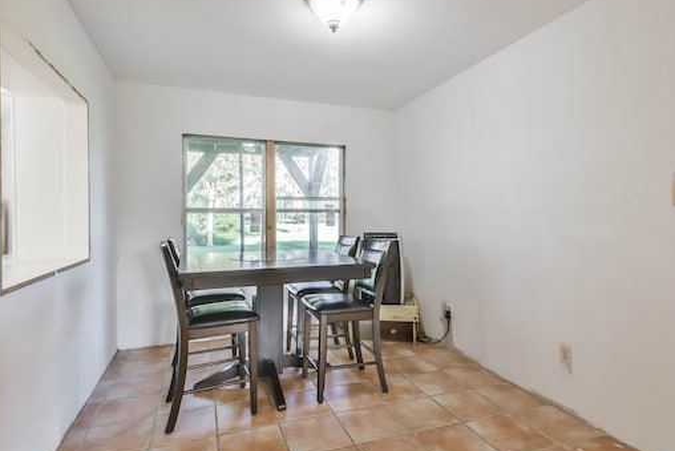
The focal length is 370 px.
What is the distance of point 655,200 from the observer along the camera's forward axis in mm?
1732

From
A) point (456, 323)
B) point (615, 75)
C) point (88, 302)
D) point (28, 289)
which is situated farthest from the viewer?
point (456, 323)

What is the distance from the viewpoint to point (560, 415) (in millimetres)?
2141

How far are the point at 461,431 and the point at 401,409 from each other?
0.36m

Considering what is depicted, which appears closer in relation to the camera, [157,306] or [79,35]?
[79,35]

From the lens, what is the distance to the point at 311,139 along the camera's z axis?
3.77 metres

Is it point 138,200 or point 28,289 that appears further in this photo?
point 138,200

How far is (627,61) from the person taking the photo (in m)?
1.82

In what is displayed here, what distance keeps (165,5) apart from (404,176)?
2600 millimetres

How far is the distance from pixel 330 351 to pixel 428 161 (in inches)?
76.6

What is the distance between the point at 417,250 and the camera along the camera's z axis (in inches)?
144

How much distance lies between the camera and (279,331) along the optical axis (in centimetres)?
258

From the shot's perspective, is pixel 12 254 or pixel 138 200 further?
pixel 138 200

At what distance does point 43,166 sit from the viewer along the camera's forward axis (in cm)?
207

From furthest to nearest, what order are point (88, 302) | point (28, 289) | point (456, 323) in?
point (456, 323)
point (88, 302)
point (28, 289)

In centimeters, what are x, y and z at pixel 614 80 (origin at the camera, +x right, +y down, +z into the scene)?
(140, -73, 188)

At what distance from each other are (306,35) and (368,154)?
180 centimetres

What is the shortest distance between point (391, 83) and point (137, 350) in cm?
321

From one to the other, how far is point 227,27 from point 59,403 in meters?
2.27

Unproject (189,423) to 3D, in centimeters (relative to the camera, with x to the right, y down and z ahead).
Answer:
(-81, 109, 201)

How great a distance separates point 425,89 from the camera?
11.3ft

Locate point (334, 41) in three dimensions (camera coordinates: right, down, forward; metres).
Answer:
(-0.03, -1.24, 2.46)

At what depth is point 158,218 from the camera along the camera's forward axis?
10.7 feet
